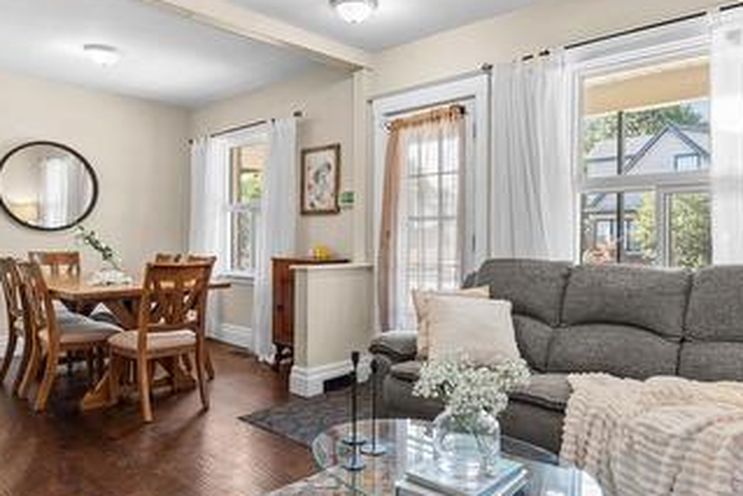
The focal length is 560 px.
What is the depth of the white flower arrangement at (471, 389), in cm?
164.0
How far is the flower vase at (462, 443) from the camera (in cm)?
167.0
